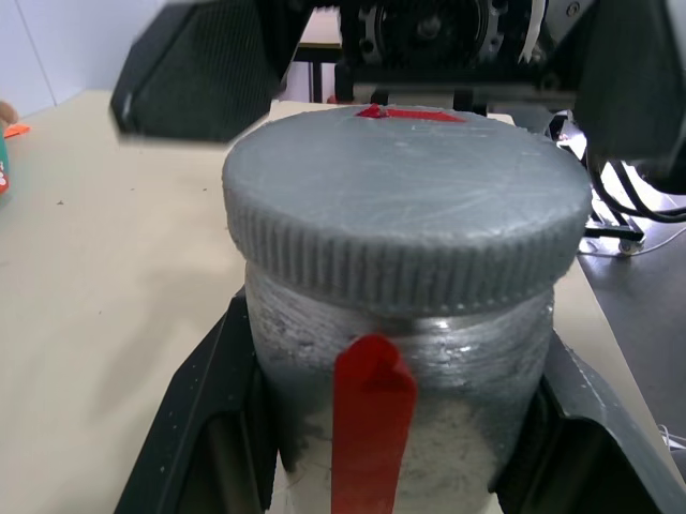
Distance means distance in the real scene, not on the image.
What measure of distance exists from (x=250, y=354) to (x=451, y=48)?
0.337 ft

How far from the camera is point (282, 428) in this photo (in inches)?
2.61

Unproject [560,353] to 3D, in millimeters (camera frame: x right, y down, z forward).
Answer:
(34, 15, 66)

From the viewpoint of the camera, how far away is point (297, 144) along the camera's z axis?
2.46 inches

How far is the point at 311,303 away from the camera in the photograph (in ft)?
0.177

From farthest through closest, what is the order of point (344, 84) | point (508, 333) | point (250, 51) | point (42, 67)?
point (42, 67), point (344, 84), point (250, 51), point (508, 333)

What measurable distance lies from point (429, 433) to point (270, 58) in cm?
8.9

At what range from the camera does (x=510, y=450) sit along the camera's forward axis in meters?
0.064

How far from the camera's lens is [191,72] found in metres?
0.074

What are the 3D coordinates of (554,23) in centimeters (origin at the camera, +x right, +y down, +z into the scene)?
(5.4, -6.0, 10.6)

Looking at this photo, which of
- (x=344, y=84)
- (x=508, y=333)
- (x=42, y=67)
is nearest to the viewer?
(x=508, y=333)

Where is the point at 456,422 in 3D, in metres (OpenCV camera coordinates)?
(0.015, 0.022, 0.057)

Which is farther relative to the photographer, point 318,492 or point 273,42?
point 273,42

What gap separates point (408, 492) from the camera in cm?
6.3

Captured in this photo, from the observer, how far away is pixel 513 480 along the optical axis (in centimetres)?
6.5

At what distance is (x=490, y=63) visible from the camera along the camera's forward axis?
4.61 inches

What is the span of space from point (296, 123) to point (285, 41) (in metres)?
0.051

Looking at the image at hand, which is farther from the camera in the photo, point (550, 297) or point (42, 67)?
point (42, 67)

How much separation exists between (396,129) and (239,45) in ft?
0.134

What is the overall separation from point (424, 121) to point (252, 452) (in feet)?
0.193

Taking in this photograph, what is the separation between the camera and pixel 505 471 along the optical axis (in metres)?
0.066

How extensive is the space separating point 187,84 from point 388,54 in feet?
0.233

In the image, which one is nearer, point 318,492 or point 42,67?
point 318,492
